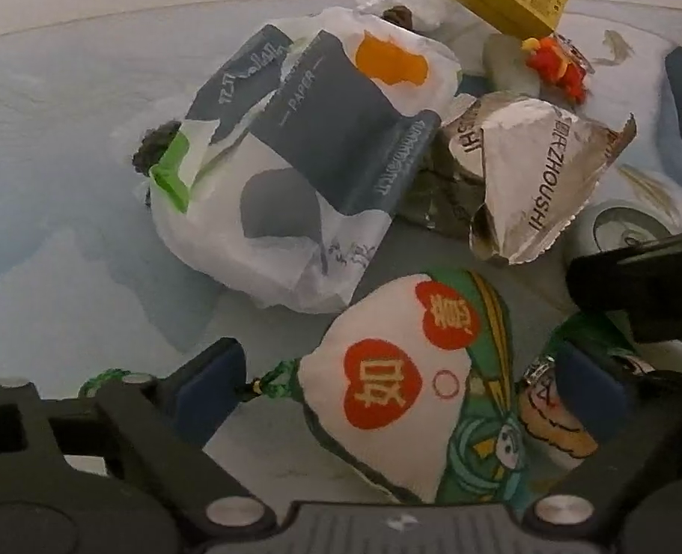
Q1. So how far away from us is point <260, 75> in this picture? No need to be exact. Don't use digits.
A1. seven inches

Q2. So how far away from us is point <594, 59> in this picture? No need to be exact. Don't use digits.
A2. twelve inches

Q3. So how far away from us is point <633, 172> in this picture? No need to be exact. Don't use digits.
A3. nine inches

Q4. So how far away from us is point <588, 148> in this picture? No need to be exact. Don't use digits.
A4. seven inches

Q5. So how far away from us is point <293, 156> in this picture? No need to be exact. Don't use digits.
A5. seven inches

